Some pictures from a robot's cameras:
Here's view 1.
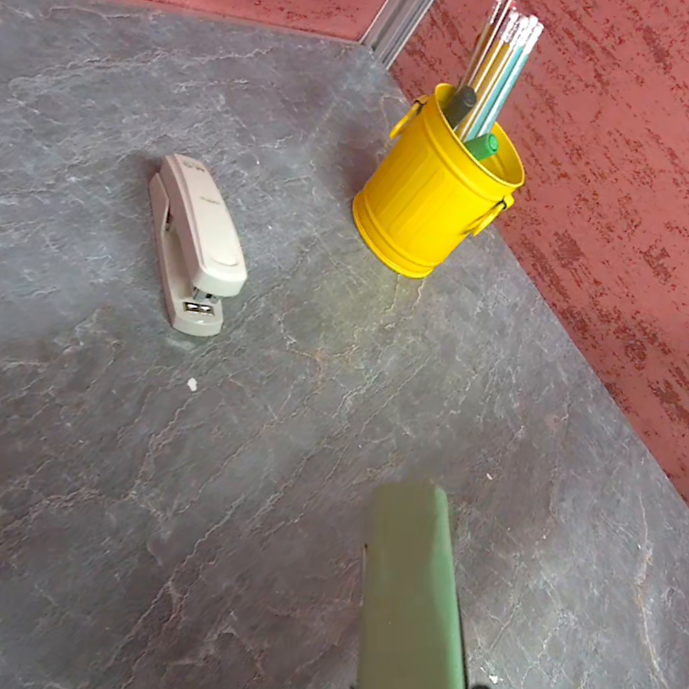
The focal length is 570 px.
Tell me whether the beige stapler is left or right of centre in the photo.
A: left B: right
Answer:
A
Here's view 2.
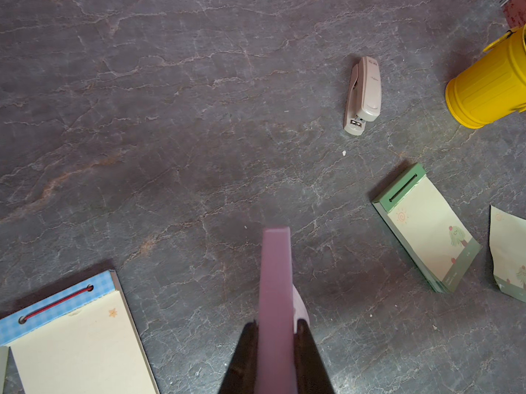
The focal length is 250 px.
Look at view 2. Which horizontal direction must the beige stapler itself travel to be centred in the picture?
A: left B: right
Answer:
A
